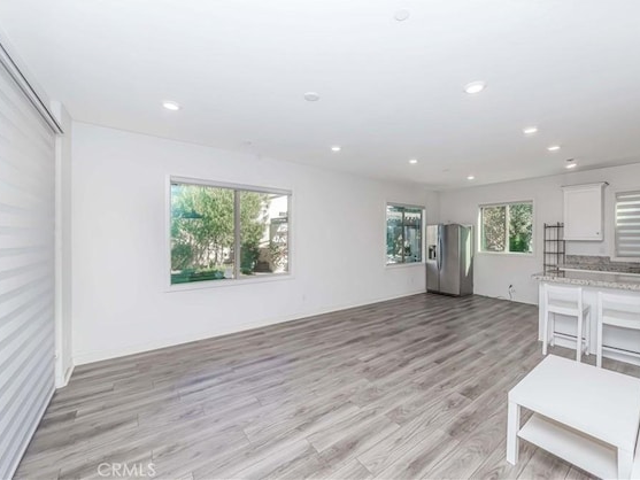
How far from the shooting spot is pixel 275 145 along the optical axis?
3956 mm

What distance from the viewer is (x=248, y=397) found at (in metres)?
2.59

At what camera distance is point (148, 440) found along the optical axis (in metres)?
2.07

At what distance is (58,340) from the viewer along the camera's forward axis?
2.80m

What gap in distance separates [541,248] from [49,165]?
25.0 feet

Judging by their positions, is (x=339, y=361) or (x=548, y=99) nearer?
(x=548, y=99)

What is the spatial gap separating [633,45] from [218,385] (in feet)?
13.5

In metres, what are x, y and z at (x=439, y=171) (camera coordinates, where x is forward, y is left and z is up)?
(5.36, -2.26, 1.29)

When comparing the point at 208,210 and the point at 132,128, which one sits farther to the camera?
the point at 208,210

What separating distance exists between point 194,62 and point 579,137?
430 cm

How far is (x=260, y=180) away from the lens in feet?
14.9

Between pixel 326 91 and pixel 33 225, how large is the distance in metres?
2.48

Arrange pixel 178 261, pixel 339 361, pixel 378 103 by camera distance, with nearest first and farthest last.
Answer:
pixel 378 103
pixel 339 361
pixel 178 261

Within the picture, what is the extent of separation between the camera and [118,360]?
3386 mm

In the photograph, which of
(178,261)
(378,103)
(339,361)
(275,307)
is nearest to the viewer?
(378,103)

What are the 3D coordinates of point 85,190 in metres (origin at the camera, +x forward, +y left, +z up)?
(3.32, 2.58, 0.55)

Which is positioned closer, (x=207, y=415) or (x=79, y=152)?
(x=207, y=415)

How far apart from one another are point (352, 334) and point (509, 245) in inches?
179

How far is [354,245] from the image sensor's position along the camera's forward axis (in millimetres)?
5771

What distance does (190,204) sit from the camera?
13.1 feet

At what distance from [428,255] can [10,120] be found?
7.05 metres

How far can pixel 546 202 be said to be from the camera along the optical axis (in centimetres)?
564

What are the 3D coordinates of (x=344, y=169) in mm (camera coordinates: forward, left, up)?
(5305, -458, 1298)
